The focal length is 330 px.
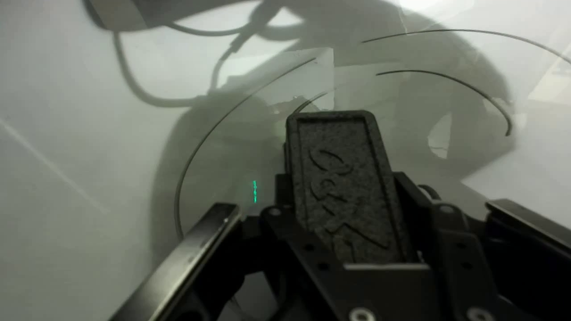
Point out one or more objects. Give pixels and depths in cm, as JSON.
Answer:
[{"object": "duster", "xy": [343, 178], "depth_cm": 15.5}]

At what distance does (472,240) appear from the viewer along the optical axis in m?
0.098

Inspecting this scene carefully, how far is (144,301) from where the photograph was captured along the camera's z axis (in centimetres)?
8.1

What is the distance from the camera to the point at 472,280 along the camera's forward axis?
0.261 ft

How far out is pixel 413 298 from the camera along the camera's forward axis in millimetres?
84

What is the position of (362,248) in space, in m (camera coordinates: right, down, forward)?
(0.031, 0.035, 0.133)

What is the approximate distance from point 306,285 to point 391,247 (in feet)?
0.208

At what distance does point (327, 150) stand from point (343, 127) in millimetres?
18

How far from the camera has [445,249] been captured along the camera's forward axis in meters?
0.093

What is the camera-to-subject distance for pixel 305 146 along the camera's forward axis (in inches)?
6.58

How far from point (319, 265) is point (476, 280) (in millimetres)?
38

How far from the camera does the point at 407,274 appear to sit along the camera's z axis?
93 millimetres

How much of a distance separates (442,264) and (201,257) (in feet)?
0.221

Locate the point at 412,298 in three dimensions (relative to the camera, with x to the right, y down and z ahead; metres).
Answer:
(0.033, 0.035, 0.084)

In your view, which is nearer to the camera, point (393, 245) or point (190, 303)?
point (190, 303)

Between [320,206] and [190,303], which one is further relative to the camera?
[320,206]

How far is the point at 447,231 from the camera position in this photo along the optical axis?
0.104 metres
